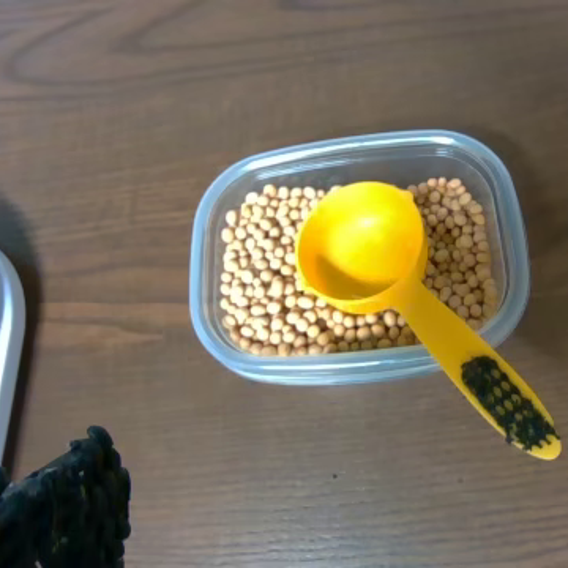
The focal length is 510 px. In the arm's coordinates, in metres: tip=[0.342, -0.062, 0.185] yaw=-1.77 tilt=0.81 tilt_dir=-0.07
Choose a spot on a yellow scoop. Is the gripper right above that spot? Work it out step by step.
Yellow scoop: at (362, 242)
Spot straight below the gripper: (410, 477)
Offset right in the image ≈ -0.019 m
Offset up in the image ≈ 0.114 m
Image right, in the arm's axes = (cos(yaw), sin(yaw)) = (cos(-1.77), sin(-1.77)) = (-0.198, -0.980)
Image up, in the arm's axes = (-sin(yaw), cos(yaw)) = (0.980, -0.198)
Move = offset right × image right + offset up × image up = -0.019 × (-0.198, -0.980) + 0.114 × (0.980, -0.198) = (0.115, -0.004) m
Target = tip + move = (0.342, -0.062) + (0.115, -0.004) = (0.457, -0.066) m
Length of the move = √(0.115² + (-0.004)²) = 0.115 m
Lined up (within 0.02 m)? 0.115 ≥ 0.02, so no
